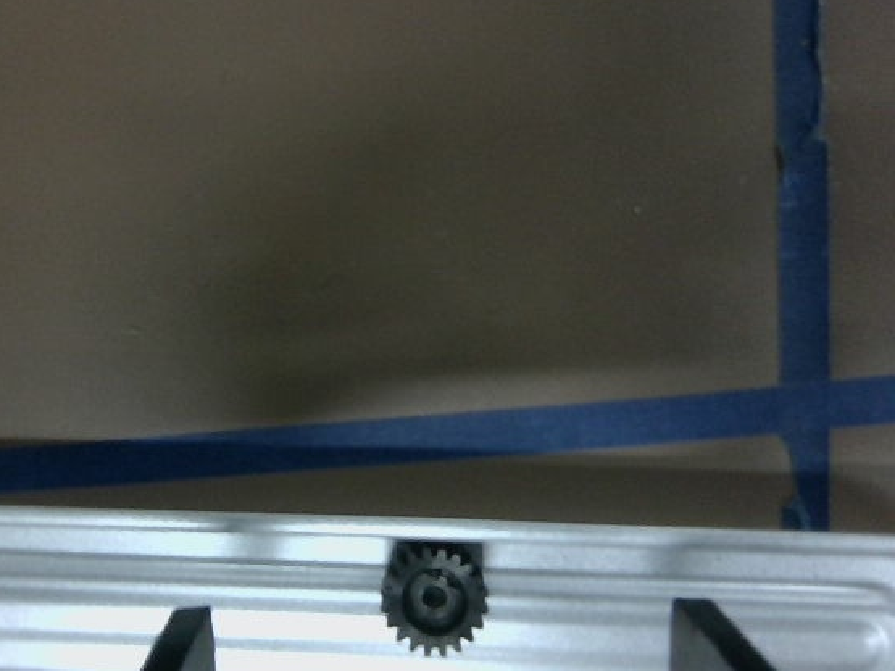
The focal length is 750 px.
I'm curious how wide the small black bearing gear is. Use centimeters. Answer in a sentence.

The physical width of the small black bearing gear comes out to 2.0 cm.

